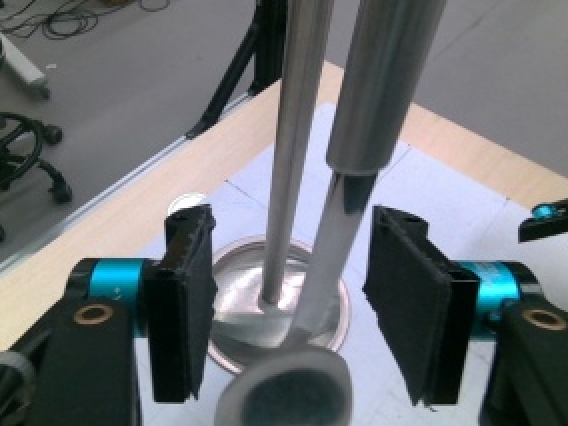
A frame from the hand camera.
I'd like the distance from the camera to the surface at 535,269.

The surface at 535,269 lies at roughly 45.7 centimeters from the camera.

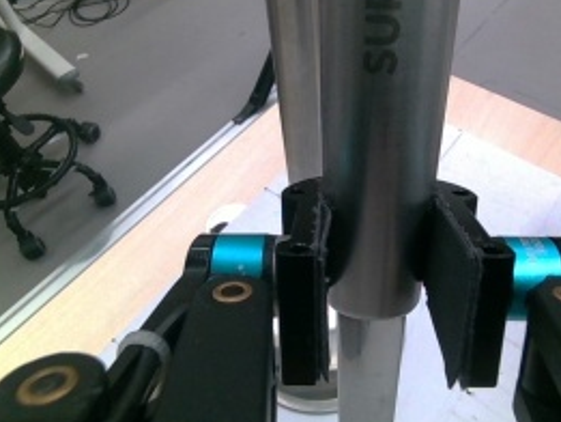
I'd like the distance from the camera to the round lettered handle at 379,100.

The round lettered handle at 379,100 lies at roughly 8.1 centimeters from the camera.

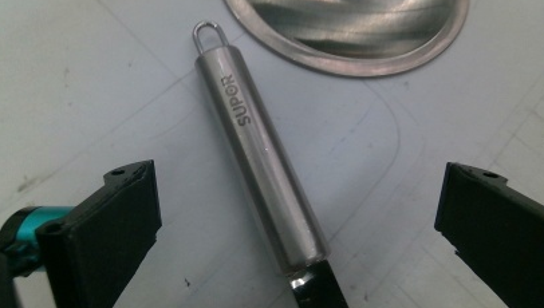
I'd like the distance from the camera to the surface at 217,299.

The surface at 217,299 lies at roughly 11.0 centimeters from the camera.

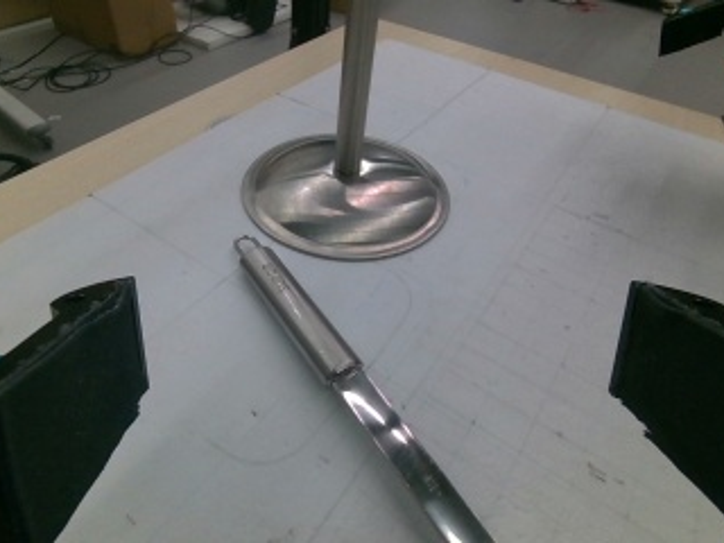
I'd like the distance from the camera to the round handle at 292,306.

The round handle at 292,306 lies at roughly 25.7 centimeters from the camera.

